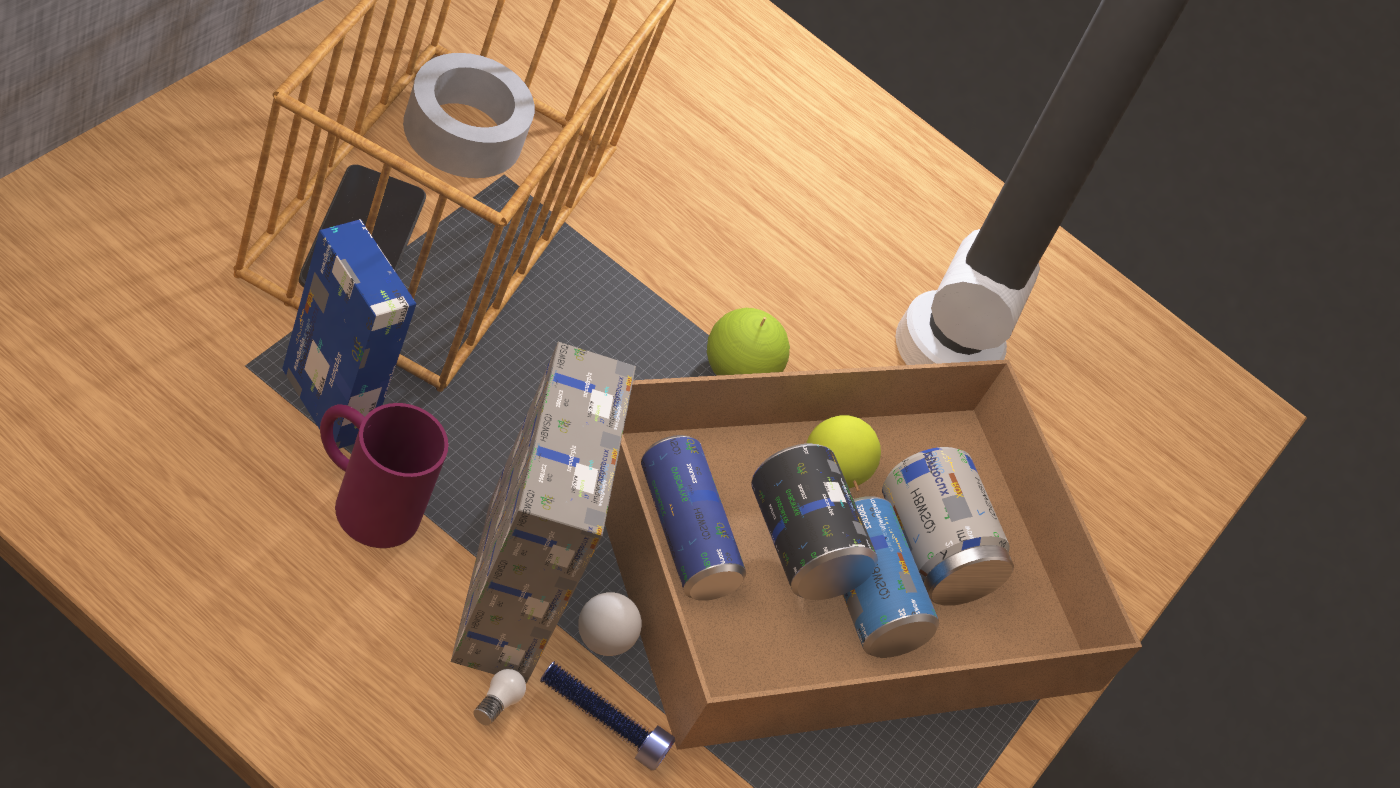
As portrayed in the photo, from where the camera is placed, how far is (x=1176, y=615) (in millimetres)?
2699

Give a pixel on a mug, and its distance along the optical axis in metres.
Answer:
[378, 490], 1.556 metres

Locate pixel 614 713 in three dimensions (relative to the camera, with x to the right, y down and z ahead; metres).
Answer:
(-0.065, 0.244, 1.565)

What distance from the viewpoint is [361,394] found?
5.274ft

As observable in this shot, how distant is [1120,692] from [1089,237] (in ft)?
2.636

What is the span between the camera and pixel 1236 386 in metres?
2.050

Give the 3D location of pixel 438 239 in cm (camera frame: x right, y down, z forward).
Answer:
(-23.3, -13.8, 182.9)

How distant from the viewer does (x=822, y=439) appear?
1.757m

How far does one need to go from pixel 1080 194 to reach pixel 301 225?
1.667 metres

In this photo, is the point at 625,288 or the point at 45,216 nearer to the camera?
the point at 45,216

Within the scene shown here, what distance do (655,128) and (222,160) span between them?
1.413 feet

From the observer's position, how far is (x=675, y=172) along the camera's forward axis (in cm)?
197.9

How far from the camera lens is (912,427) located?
187.1 centimetres

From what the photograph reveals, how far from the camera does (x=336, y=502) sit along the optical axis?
1620 millimetres

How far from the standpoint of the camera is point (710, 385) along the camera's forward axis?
173.6 centimetres

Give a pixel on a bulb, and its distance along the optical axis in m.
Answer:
(500, 695), 1.543 m

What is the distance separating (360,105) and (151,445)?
396 mm

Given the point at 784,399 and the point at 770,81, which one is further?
the point at 770,81

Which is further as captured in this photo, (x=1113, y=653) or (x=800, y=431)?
(x=800, y=431)
